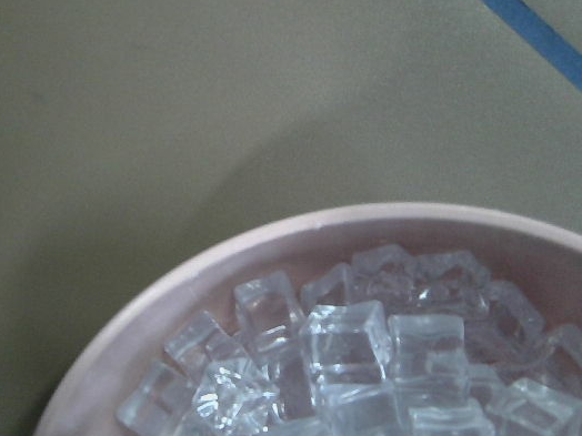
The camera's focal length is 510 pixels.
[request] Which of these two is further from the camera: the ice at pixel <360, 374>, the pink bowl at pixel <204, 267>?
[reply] The ice
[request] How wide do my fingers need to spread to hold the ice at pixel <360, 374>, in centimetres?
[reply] Approximately 2.8cm
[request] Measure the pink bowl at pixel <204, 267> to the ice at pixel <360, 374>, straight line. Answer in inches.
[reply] Approximately 2.8in
